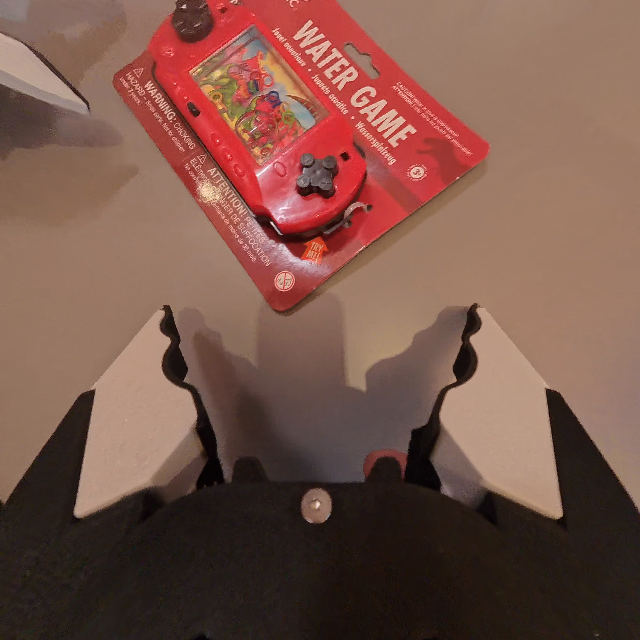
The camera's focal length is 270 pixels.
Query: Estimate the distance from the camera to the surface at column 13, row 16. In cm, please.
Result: 19.8 centimeters.
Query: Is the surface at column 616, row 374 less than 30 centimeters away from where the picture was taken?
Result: Yes.
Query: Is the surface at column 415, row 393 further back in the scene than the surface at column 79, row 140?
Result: No.
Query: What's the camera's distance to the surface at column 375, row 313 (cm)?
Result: 14.8 centimeters.
